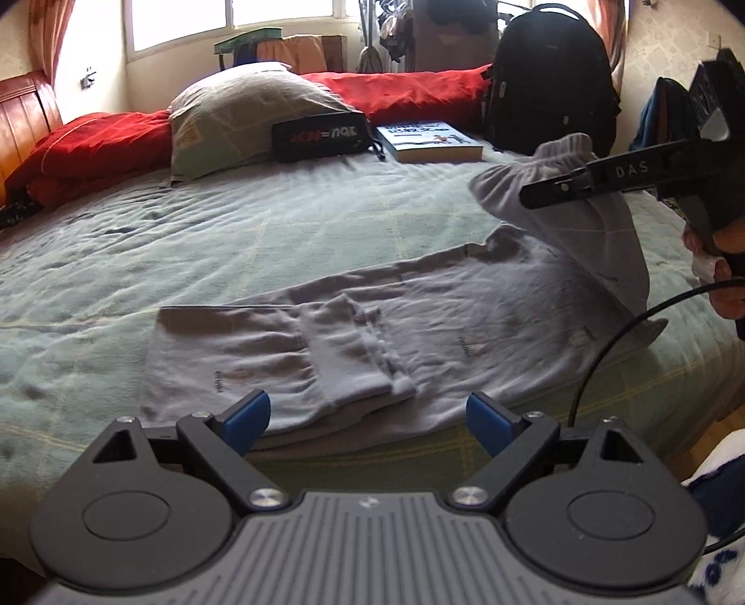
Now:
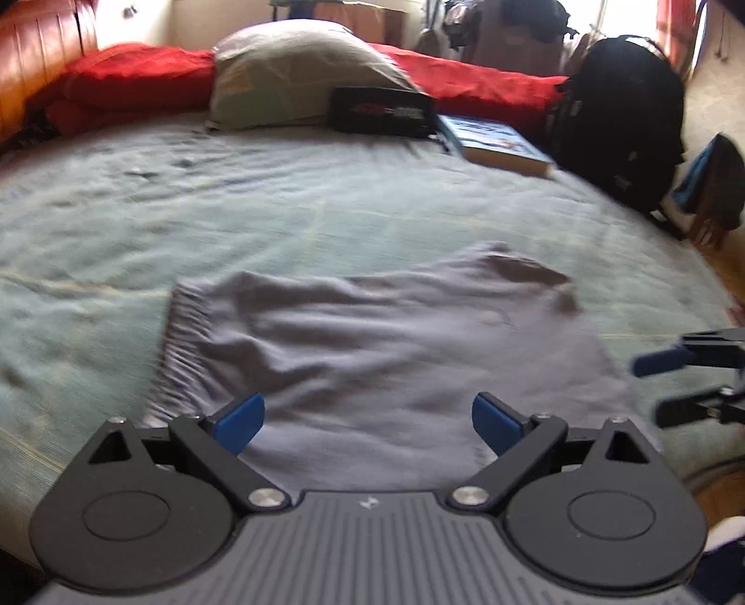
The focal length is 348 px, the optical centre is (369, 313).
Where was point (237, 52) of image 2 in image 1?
[186, 108]
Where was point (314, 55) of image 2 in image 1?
[252, 98]
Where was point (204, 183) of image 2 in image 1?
[170, 228]
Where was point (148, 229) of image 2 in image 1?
[128, 270]
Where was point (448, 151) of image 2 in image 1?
[383, 159]
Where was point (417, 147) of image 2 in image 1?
[353, 161]
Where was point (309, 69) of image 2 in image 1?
[249, 112]
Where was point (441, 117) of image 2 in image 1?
[378, 129]
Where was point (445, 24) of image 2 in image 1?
[382, 39]
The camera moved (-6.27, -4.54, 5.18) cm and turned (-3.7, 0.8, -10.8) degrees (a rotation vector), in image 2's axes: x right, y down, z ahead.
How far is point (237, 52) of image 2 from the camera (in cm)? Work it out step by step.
In image 1: (186, 108)
Lens distortion: too large to triangulate
Depth by eye ≈ 56.7 cm
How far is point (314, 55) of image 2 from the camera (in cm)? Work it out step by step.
In image 1: (252, 98)
Lens distortion: too large to triangulate
Depth by eye ≈ 54.9 cm
